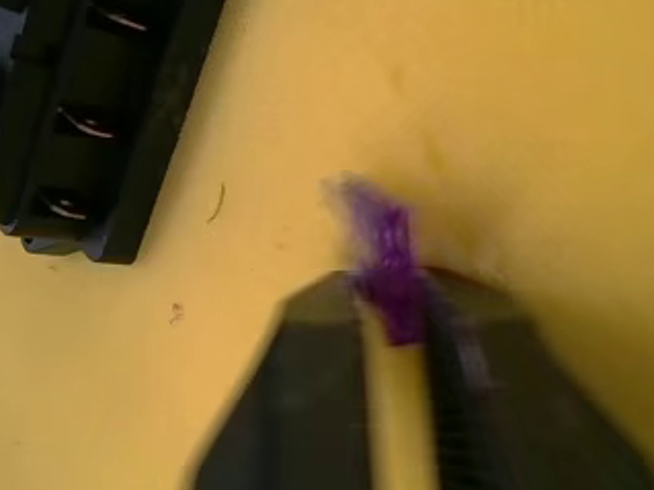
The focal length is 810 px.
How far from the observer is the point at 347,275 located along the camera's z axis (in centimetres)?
10.0

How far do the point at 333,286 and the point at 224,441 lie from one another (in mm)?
31

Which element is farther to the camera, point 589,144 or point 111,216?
point 111,216

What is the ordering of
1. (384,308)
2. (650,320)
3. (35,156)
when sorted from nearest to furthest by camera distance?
(650,320) → (384,308) → (35,156)

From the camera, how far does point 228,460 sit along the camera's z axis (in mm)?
66

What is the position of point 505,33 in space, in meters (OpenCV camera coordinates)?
(0.020, -0.023, 0.088)

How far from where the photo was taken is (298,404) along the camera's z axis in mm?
68

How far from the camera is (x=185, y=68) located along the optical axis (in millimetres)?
126

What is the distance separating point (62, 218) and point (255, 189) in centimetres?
3.9

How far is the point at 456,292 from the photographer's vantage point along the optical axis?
0.292ft

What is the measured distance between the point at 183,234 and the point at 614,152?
0.071 meters

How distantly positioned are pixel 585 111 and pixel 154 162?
7.4 centimetres

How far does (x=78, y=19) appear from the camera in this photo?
121 millimetres

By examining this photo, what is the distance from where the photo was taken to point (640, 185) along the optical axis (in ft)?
0.253

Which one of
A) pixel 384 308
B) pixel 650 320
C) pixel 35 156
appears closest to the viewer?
pixel 650 320

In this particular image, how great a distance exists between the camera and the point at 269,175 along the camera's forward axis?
0.114 metres

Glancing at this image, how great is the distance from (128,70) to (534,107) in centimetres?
7.0

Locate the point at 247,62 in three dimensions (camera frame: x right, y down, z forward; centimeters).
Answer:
(-1.2, -2.7, 11.9)

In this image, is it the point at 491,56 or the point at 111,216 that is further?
the point at 111,216

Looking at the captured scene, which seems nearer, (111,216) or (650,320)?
(650,320)

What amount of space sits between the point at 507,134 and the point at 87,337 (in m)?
0.090

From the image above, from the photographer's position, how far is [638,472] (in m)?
0.067

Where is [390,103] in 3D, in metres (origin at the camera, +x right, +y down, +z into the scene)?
(0.008, -0.018, 0.099)
